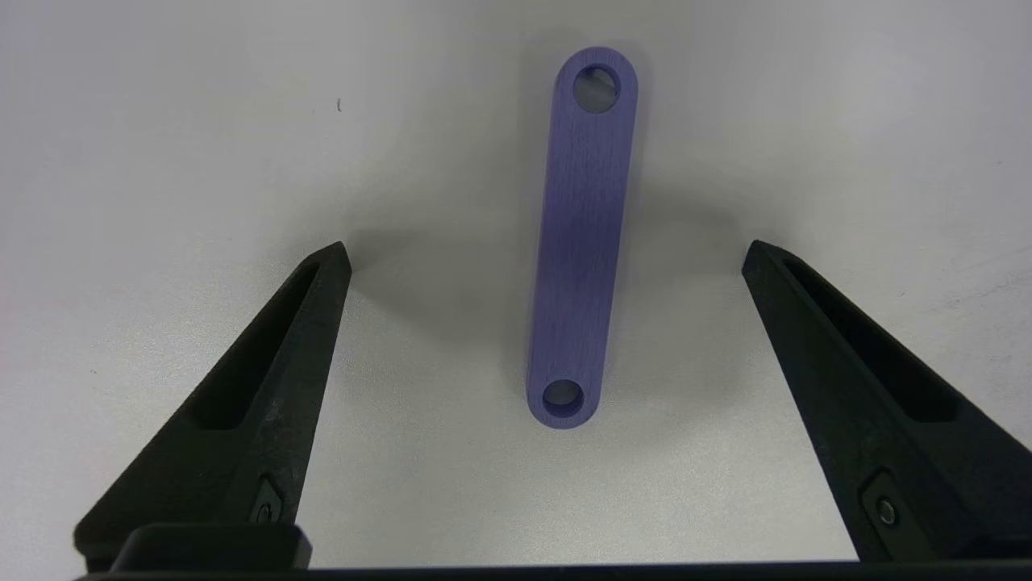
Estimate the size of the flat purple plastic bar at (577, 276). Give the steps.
Actual span ≈ 8.7 cm
Endpoints: (563, 428), (599, 48)
Span in the image = √((599 − 563)² + (428 − 48)²) = 382 px
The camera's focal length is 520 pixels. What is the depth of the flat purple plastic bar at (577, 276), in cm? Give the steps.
Distance from the camera = focal length × actual span ÷ span in the image = 520 × 8.7 ÷ 382 = 11.8 cm
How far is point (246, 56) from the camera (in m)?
0.117
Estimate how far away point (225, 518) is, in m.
0.065
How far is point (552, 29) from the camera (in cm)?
11.5
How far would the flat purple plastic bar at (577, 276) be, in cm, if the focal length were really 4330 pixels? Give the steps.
Distance from the camera = focal length × actual span ÷ span in the image = 4330 × 8.7 ÷ 382 = 98.6 cm
